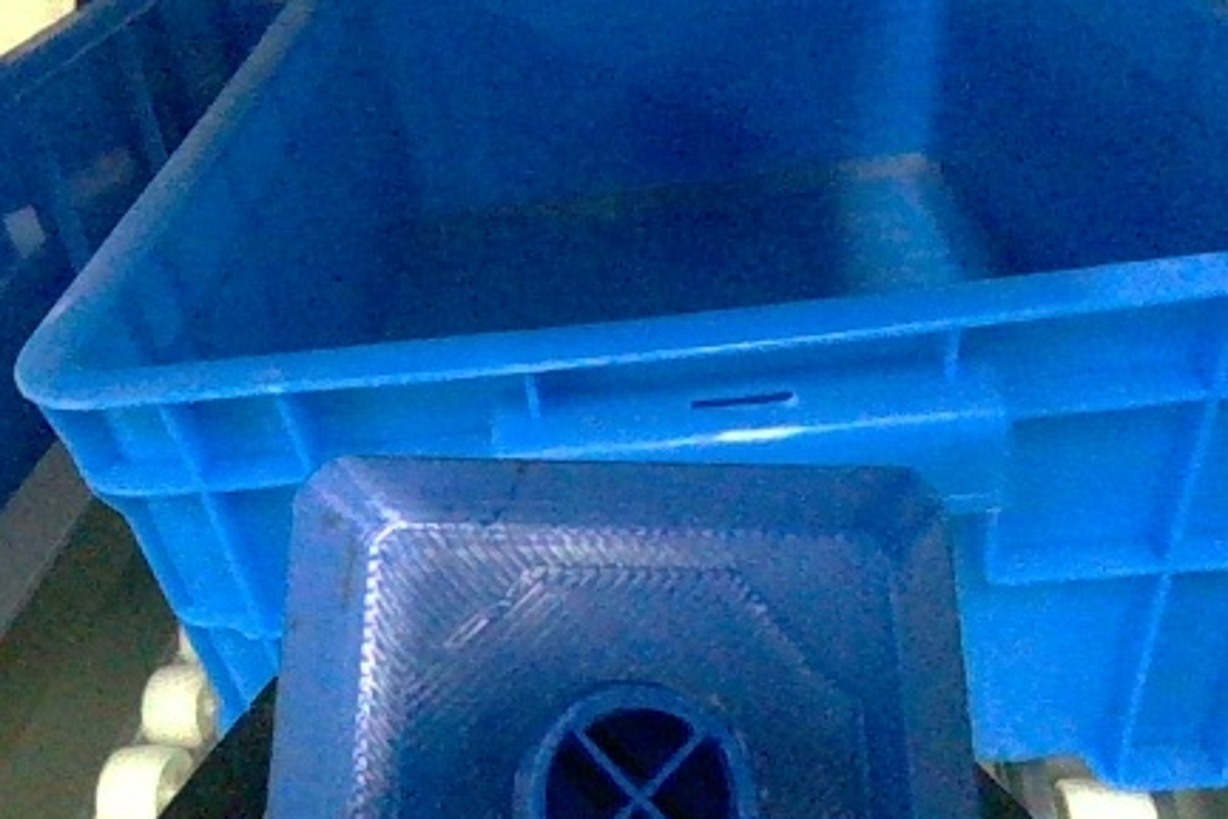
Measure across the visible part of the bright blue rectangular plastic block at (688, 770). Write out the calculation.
Real size ≈ 4.2 cm
Edges: (271, 770), (973, 770)
Apparent size = 973 − 271 = 702 px
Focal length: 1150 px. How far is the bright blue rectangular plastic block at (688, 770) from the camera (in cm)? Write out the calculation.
Distance = focal length × real size / apparent size = 1150 × 4.2 / 702 = 6.9 cm
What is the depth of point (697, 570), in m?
0.065
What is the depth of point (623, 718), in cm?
6.4
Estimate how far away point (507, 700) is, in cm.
6.4
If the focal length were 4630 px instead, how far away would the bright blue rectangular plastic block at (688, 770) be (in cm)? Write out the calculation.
Distance = focal length × real size / apparent size = 4630 × 4.2 / 702 = 27.7 cm
